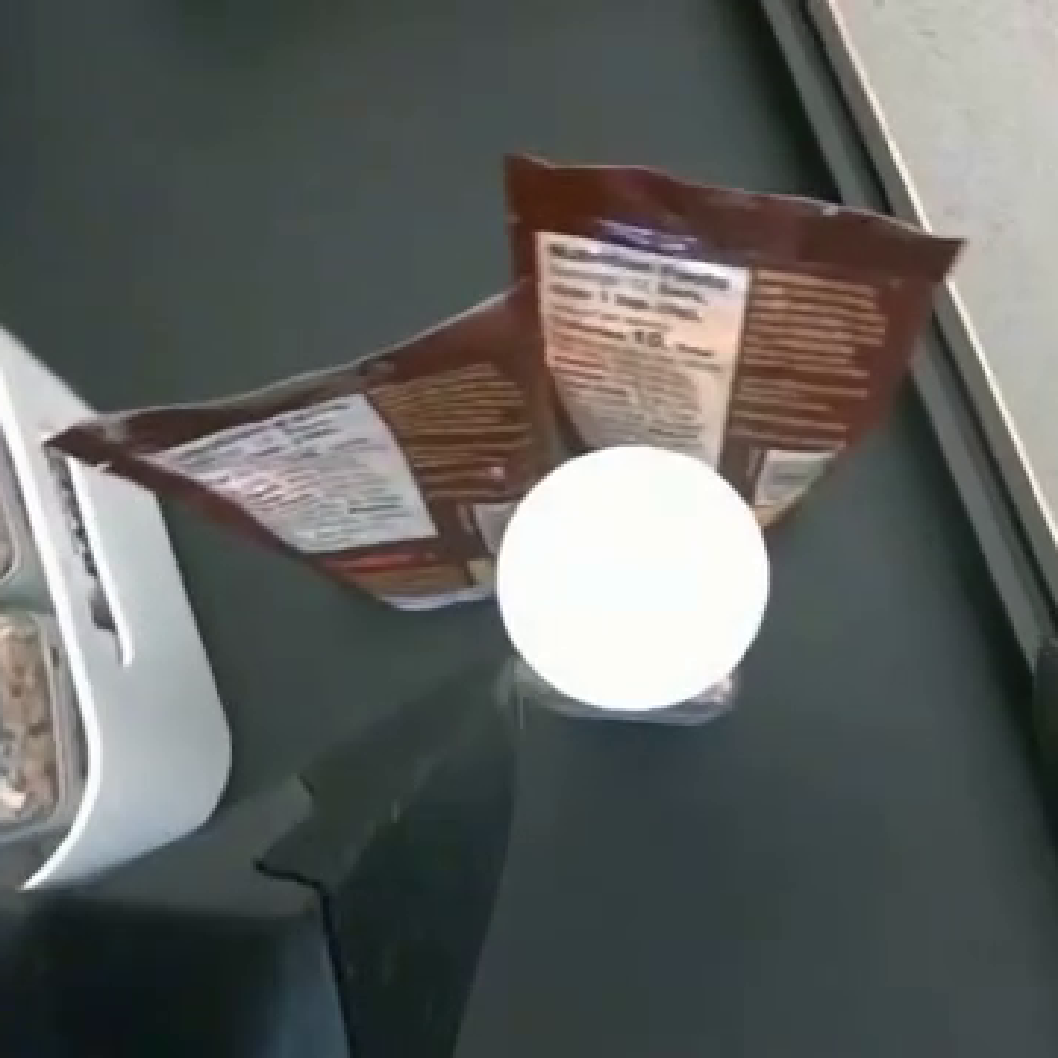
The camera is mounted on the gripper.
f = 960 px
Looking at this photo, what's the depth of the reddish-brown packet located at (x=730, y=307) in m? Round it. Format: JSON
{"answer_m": 0.18}
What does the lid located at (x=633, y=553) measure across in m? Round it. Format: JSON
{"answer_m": 0.04}
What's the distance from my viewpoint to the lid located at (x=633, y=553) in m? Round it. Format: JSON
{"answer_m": 0.15}
